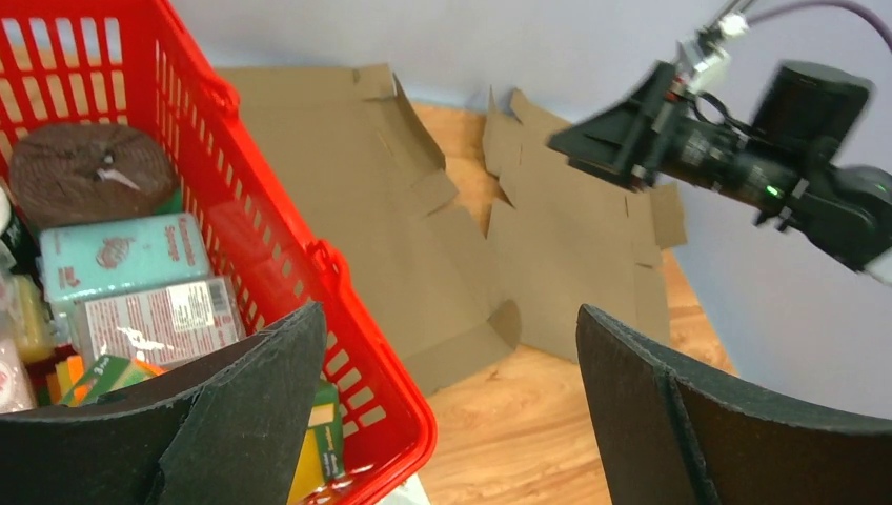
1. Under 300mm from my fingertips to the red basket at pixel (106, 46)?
no
